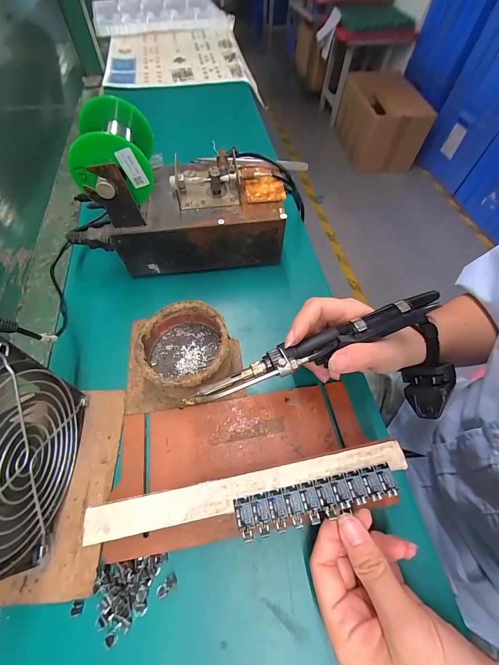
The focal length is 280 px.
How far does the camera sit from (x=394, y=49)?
1795 millimetres

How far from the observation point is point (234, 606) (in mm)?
196

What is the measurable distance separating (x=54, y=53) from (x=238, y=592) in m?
1.767

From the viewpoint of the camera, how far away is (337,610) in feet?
0.550

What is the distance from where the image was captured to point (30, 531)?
7.13 inches

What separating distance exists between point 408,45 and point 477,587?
271.8 centimetres

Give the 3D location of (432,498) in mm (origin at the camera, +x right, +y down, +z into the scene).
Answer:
(206, 187, 330)

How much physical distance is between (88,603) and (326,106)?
2.824m

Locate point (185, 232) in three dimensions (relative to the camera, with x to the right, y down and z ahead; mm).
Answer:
(-66, -102, 279)

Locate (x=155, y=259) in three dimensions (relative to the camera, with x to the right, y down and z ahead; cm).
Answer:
(-10.4, -8.1, 30.5)

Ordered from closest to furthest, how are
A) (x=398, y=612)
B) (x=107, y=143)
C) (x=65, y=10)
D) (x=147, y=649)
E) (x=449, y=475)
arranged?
1. (x=398, y=612)
2. (x=147, y=649)
3. (x=107, y=143)
4. (x=449, y=475)
5. (x=65, y=10)

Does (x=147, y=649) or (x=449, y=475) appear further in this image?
(x=449, y=475)

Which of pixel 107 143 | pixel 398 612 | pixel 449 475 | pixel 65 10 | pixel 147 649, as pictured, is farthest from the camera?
pixel 65 10

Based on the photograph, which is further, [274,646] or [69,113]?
[69,113]

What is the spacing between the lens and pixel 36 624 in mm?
187

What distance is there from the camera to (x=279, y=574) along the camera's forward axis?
0.205 meters

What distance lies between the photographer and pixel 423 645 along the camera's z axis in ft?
0.464

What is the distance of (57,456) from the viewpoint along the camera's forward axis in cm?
20.7

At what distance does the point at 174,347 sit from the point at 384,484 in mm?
208

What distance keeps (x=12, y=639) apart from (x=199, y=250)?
12.89 inches

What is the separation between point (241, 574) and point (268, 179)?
354 mm

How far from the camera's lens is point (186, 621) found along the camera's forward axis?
190 mm
